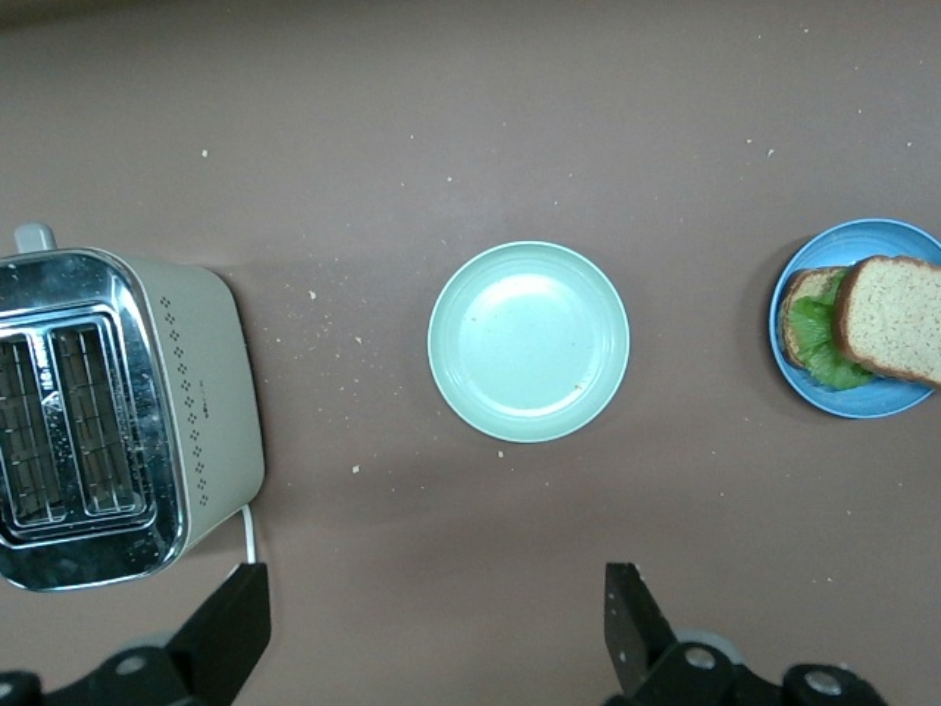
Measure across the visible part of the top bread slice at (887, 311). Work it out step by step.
Real size: about 11.0 cm
Edge pixels: (887, 258), (887, 375)
Apparent size = 375 - 258 = 117 px
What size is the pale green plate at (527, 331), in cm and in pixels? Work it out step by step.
Real size: about 19.8 cm
Edge pixels: (528, 241), (528, 441)
Apparent size = 441 - 241 = 200 px
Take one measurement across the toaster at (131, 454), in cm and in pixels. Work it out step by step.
Real size: about 23.6 cm
Edge pixels: (131, 258), (131, 578)
Apparent size = 578 - 258 = 320 px
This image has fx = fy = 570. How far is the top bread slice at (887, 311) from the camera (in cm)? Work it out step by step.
Distance from the camera = focal length * real size / apparent size = 570 * 11.0 / 117 = 53.6 cm
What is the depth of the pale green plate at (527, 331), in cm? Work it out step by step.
Distance from the camera = focal length * real size / apparent size = 570 * 19.8 / 200 = 56.4 cm
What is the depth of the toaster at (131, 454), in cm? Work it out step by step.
Distance from the camera = focal length * real size / apparent size = 570 * 23.6 / 320 = 42.0 cm
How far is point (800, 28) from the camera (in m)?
0.555
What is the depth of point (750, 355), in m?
0.581
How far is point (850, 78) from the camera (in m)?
0.559
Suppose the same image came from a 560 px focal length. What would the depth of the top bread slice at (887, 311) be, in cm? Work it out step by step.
Distance from the camera = focal length * real size / apparent size = 560 * 11.0 / 117 = 52.6 cm
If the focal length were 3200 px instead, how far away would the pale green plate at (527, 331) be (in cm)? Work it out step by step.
Distance from the camera = focal length * real size / apparent size = 3200 * 19.8 / 200 = 316.8 cm
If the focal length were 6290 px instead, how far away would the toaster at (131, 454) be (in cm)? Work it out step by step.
Distance from the camera = focal length * real size / apparent size = 6290 * 23.6 / 320 = 463.9 cm
